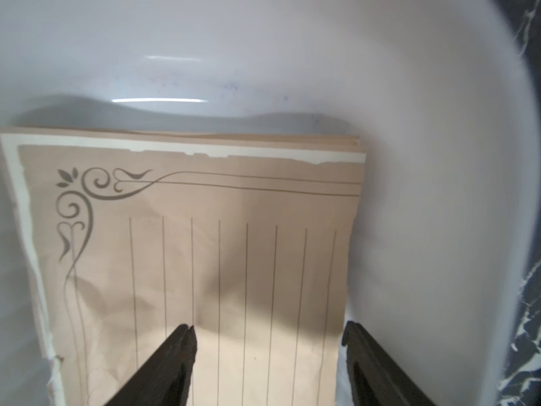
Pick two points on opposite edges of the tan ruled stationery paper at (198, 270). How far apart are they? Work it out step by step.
True size ≈ 14.1 cm
Opposite edges: (30, 265), (346, 275)
Size in the image = √((346 - 30)² + (275 - 265)²) = 316 px
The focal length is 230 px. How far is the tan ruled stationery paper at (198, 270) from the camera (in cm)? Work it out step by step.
Distance = focal length × true size / size in the image = 230 × 14.1 / 316 = 10.3 cm
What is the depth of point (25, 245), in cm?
10.0
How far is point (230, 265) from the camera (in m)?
0.10
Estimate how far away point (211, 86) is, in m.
0.09
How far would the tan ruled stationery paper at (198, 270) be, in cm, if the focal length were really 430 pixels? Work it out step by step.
Distance = focal length × true size / size in the image = 430 × 14.1 / 316 = 19.2 cm
